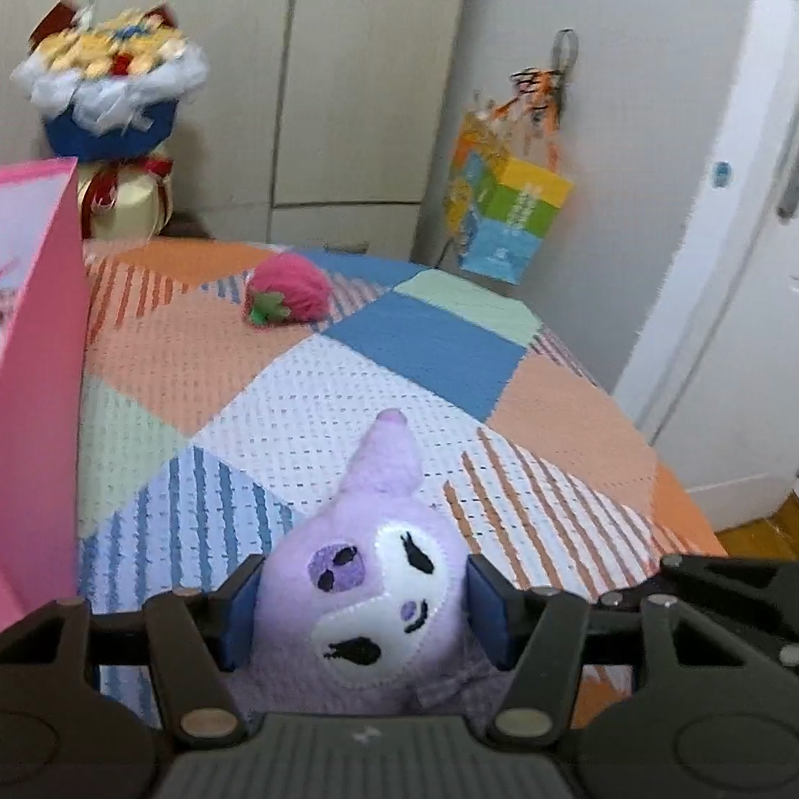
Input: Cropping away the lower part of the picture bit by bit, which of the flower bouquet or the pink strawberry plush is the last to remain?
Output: The flower bouquet.
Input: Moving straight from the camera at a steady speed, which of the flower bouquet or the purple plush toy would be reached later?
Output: The flower bouquet.
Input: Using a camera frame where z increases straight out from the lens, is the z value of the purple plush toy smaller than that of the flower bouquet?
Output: Yes.
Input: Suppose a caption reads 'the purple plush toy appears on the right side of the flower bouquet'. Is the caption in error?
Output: No.
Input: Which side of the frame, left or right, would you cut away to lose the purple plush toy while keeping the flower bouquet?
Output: Right.
